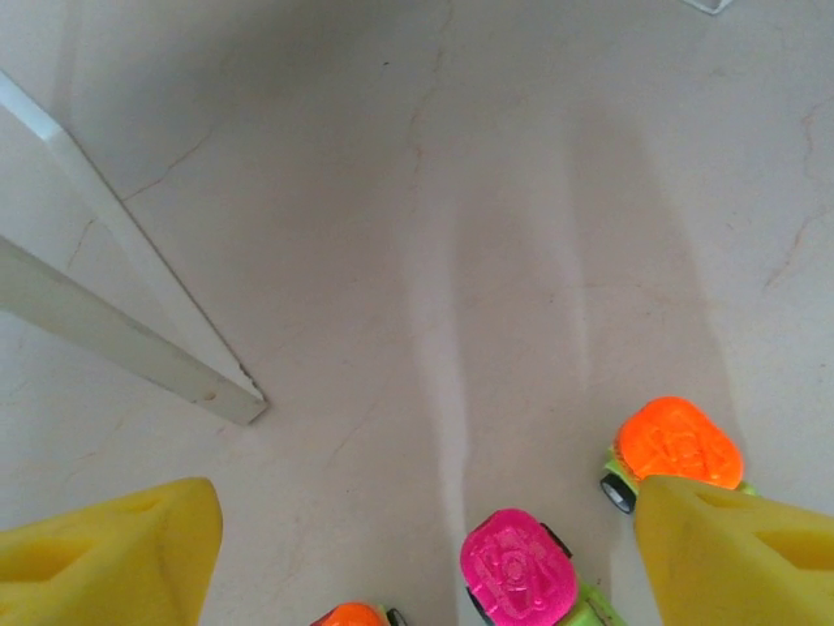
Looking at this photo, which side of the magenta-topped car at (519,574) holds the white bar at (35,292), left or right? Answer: left
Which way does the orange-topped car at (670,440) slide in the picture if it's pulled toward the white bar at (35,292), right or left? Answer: left
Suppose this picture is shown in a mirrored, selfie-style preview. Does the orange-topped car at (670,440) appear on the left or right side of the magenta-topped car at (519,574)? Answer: left
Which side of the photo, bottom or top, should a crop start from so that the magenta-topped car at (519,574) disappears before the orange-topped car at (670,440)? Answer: bottom
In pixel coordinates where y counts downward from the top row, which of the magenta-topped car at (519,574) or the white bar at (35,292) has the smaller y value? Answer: the white bar
